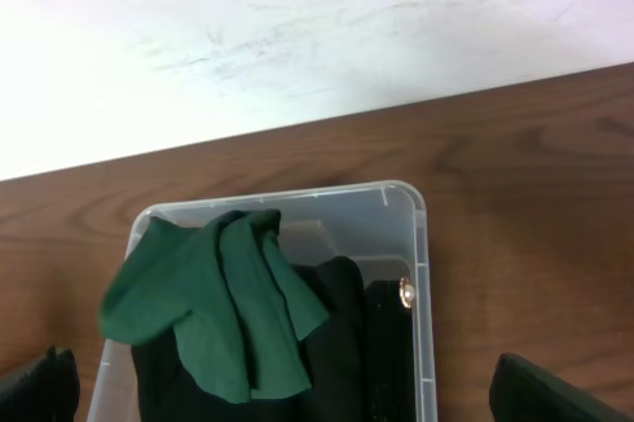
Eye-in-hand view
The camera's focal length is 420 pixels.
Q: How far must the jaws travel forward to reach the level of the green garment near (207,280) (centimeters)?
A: 20.6 cm
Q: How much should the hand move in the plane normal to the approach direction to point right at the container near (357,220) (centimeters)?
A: right 6.9 cm, down 8.7 cm
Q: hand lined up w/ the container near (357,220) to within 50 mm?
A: no
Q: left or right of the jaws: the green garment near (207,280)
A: left
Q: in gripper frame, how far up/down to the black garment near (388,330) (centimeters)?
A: down 12.7 cm
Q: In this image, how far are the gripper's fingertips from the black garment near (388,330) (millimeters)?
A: 236 mm
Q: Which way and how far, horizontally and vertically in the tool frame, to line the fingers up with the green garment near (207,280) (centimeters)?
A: left 6.0 cm, down 9.7 cm
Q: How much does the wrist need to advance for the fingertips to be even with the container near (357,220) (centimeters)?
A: 30.0 cm
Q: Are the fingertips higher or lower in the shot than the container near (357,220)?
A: lower
